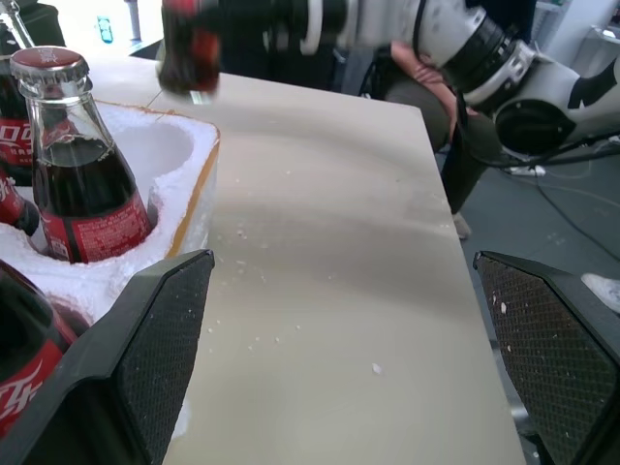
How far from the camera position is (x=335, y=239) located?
37.7cm

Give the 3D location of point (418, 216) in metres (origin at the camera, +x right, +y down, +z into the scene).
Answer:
(0.120, -0.020, 0.426)

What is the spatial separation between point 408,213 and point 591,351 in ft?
1.224

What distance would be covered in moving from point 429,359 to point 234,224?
0.210m

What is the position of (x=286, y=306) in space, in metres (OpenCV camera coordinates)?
(-0.019, 0.058, 0.308)

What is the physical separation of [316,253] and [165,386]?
0.950 ft

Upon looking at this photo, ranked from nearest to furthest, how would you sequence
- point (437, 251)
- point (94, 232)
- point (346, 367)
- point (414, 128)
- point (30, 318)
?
1. point (30, 318)
2. point (94, 232)
3. point (346, 367)
4. point (437, 251)
5. point (414, 128)

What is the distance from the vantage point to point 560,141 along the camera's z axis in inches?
12.78

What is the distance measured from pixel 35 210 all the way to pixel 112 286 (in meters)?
0.080

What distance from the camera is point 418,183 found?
479 millimetres

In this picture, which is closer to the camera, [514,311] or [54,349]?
[514,311]

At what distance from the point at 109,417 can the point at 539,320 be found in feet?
0.260

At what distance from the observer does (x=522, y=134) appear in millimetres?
332

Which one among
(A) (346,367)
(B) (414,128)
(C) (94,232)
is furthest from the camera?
(B) (414,128)

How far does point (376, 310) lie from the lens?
0.319m

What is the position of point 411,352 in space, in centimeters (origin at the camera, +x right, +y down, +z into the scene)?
(7.8, 9.1, 29.3)

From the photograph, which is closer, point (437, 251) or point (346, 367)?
point (346, 367)

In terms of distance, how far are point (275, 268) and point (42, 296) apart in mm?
201

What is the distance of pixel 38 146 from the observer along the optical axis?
0.581 feet

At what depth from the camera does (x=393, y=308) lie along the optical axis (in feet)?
1.059

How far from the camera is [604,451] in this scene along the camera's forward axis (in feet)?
0.202

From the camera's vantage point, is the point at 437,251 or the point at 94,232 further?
the point at 437,251

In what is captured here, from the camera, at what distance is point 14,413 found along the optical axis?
13.8 centimetres
